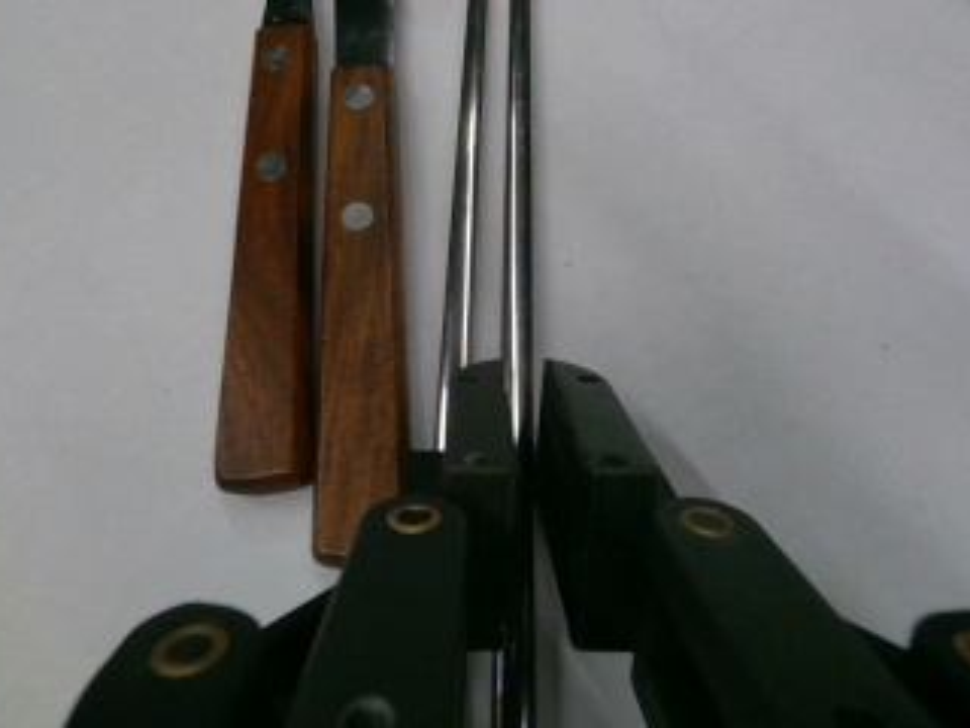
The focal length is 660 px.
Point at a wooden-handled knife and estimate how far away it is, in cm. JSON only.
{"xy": [265, 447], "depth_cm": 10.8}
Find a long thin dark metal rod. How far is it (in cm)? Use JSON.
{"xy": [456, 326], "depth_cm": 10.9}
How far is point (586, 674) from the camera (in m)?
0.089
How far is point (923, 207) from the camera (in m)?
0.120
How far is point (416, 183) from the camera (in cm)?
13.2
